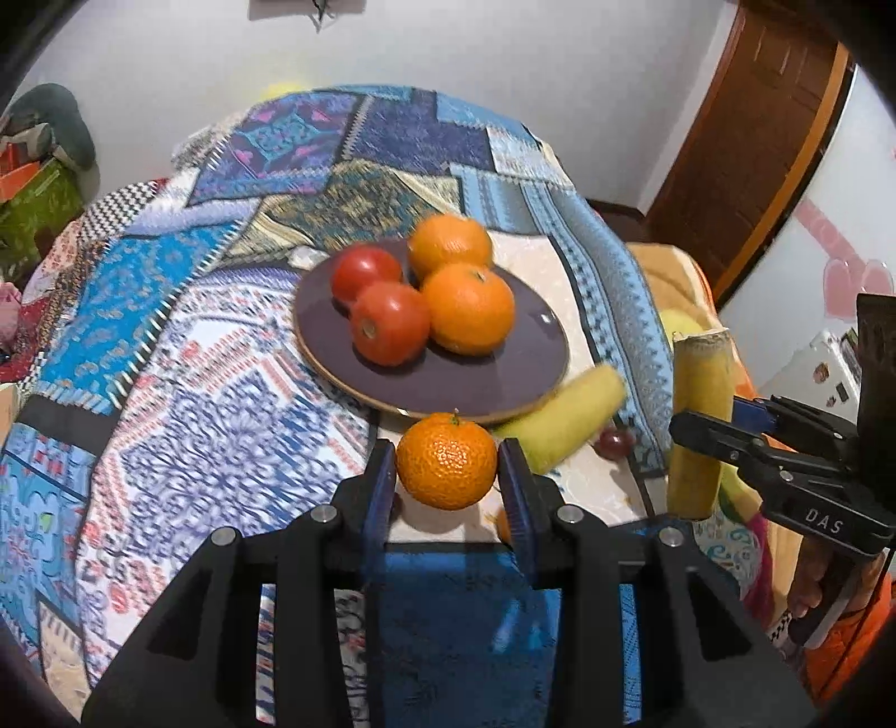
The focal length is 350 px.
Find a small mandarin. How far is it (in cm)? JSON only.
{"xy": [447, 461], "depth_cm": 10.8}
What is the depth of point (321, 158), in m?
0.364
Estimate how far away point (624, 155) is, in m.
1.556
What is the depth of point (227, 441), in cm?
15.5
